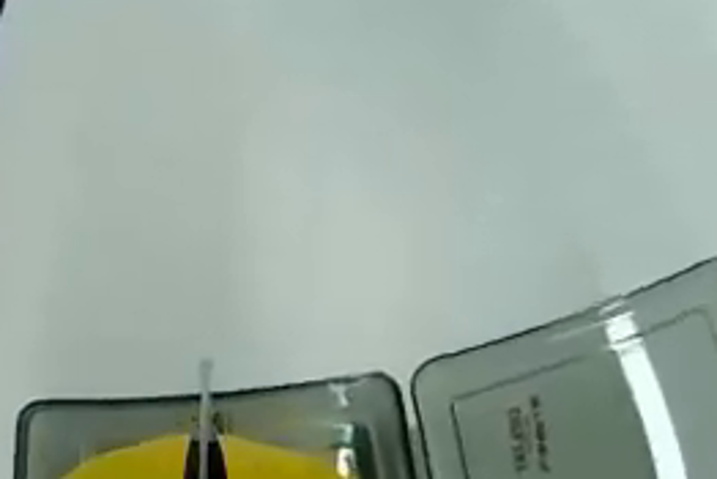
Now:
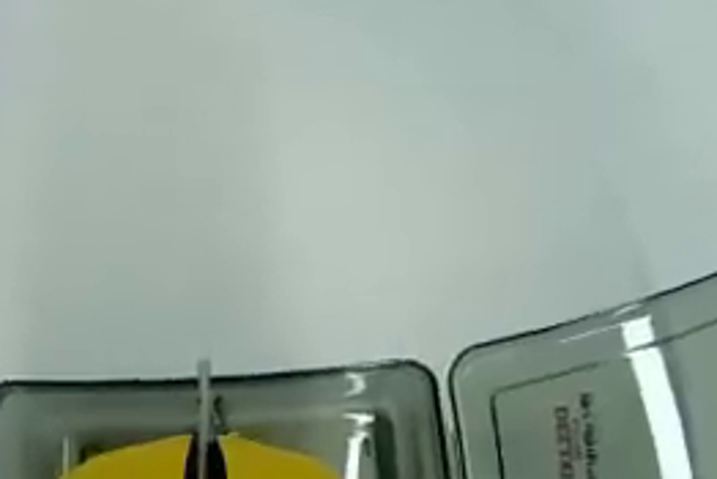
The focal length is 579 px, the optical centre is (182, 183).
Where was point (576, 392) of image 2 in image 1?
[526, 395]
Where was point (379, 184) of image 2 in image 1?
[354, 229]
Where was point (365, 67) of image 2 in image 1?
[341, 124]
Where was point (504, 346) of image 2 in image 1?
[462, 357]
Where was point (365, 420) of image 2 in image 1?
[349, 429]
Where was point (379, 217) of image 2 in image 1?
[354, 257]
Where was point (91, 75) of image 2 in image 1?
[95, 138]
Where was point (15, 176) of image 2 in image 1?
[28, 230]
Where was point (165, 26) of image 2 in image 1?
[160, 92]
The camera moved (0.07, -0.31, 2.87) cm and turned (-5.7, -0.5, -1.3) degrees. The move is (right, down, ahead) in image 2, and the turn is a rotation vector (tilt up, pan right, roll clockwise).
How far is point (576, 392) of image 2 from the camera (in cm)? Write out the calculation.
Match in image 1: (526, 395)
Lens distortion: too large to triangulate
Depth by eye ≈ 11.5 cm
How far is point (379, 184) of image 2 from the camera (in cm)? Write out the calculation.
Match in image 1: (354, 229)
Lens distortion: too large to triangulate
Depth by eye ≈ 21.0 cm
